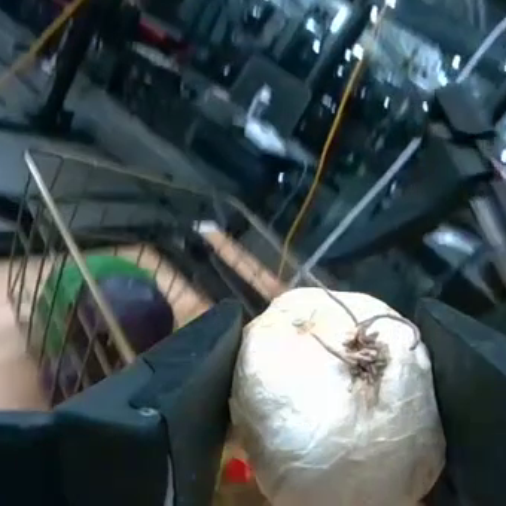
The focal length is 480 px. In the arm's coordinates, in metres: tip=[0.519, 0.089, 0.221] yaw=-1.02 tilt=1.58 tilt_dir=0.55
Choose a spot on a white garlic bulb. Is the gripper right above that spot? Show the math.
White garlic bulb: pixel (341, 395)
Spot straight below the gripper: (329, 326)
Error right in the image ~ 0.003 m
Error up in the image ~ -0.020 m
Image right, in the arm's axes = (cos(yaw), sin(yaw)) = (cos(-1.02), sin(-1.02)) = (0.523, -0.852)
Image up, in the arm's axes = (-sin(yaw), cos(yaw)) = (0.852, 0.523)
Move = error right * image right + error up * image up = 0.003 * (0.523, -0.852) + (-0.020) * (0.852, 0.523) = (-0.015, -0.013) m
Target = tip + move = (0.519, 0.089) + (-0.015, -0.013) = (0.504, 0.076) m
Length of the move = sqrt((-0.015)**2 + (-0.013)**2) = 0.01985 m
Lined up (within 0.02 m)? 0.01985 < 0.02, so yes
